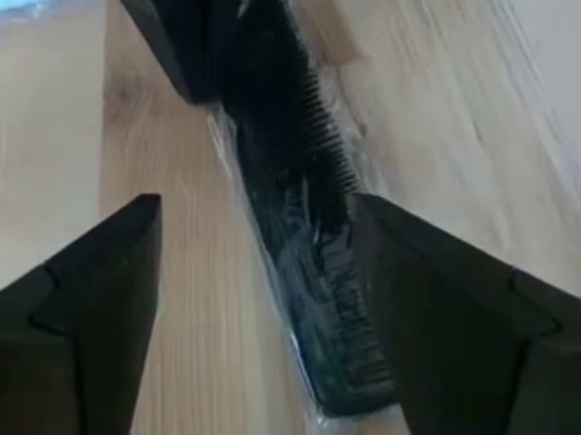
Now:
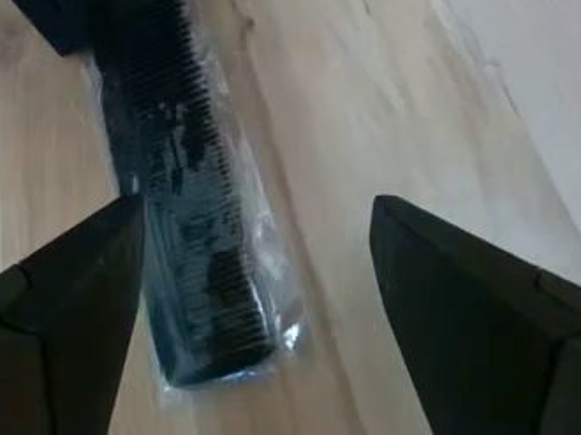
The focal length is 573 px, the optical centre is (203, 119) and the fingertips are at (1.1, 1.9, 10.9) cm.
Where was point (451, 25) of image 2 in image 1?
[562, 166]
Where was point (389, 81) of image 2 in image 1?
[499, 212]
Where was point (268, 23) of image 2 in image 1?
[381, 134]
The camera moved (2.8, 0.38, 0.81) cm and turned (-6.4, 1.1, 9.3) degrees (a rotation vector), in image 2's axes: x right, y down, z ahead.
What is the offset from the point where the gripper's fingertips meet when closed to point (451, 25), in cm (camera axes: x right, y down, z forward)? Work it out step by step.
In image 1: (562, 166)
Lens distortion: small
With the camera's turn undone = (562, 166) rotated by (6.4, -1.1, -9.3) degrees = (546, 45)
Shift in x = 546 - 451 = 95 px
Pixels from centre = 546 - 203 = 343 px
Depth = (focal length * move right - pixels from centre * move ahead) / shift = (573 * 2.8 - 343 * 0.81) / 95 = (1604.4 - 277.83) / 95 = 1326.57 / 95 = 14.0 cm
Right of the camera = (x - centre x) * depth / focal length = (451 - 203) * 14.0 / 573 = 6.1 cm
Down from the camera = (y - centre y) * depth / focal length = (25 - 119) * 14.0 / 573 = -2.3 cm
Offset = (right, down, depth) - fingertips = (6.1, -2.3, 14.0) - (1.1, 1.9, 10.9) = (5.0, -4.2, 3.1) cm
Is that point where the fingertips would close? no
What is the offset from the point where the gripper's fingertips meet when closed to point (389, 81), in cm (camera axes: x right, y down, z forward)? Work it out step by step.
In image 1: (499, 212)
Lens distortion: small
With the camera's turn undone = (499, 212) rotated by (6.4, -1.1, -9.3) degrees = (489, 100)
Shift in x = 489 - 389 = 100 px
Pixels from centre = 489 - 203 = 286 px
Depth = (focal length * move right - pixels from centre * move ahead) / shift = (573 * 2.8 - 286 * 0.81) / 100 = (1604.4 - 231.66) / 100 = 1372.74 / 100 = 13.7 cm
Right of the camera = (x - centre x) * depth / focal length = (389 - 203) * 13.7 / 573 = 4.4 cm
Down from the camera = (y - centre y) * depth / focal length = (81 - 119) * 13.7 / 573 = -0.9 cm
Offset = (right, down, depth) - fingertips = (4.4, -0.9, 13.7) - (1.1, 1.9, 10.9) = (3.3, -2.8, 2.8) cm
Is that point where the fingertips would close? no
